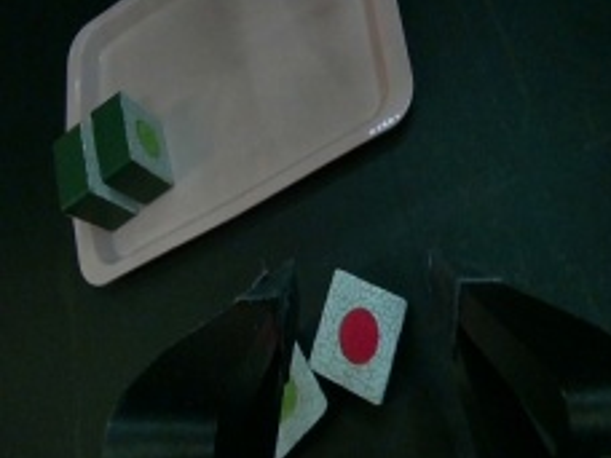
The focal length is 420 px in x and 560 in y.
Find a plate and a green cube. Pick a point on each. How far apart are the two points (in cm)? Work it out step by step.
Plate: at (272, 49), depth ≈ 25.8 cm
Green cube: at (129, 143), depth ≈ 23.3 cm
Gap in the image plane ≈ 8.8 cm
Depth gap = 25.8 − 23.3 = 2.5 cm
Distance = √(gap in the image plane² + depth gap²) = √(8.8² + 2.5²) = 9.1 cm
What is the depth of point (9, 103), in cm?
32.8
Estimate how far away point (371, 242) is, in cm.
21.5
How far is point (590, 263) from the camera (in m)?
0.183
